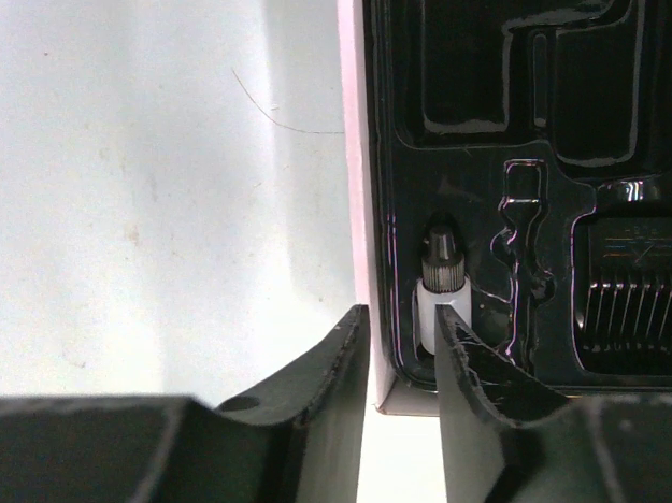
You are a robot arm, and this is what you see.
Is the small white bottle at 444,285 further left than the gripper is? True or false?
false
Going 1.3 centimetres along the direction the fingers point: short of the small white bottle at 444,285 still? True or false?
true
